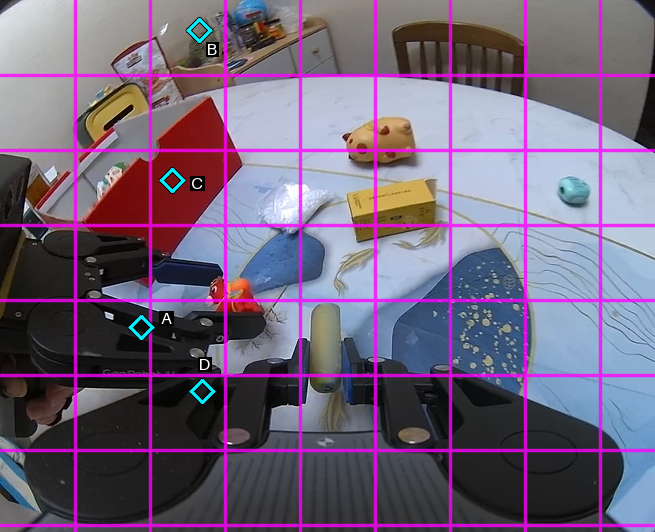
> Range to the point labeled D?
about 0.073 m
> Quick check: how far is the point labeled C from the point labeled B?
about 0.880 m
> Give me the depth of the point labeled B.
about 0.722 m
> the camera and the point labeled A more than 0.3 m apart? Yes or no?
no
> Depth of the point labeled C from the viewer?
about 0.285 m
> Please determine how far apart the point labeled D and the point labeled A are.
about 0.080 m
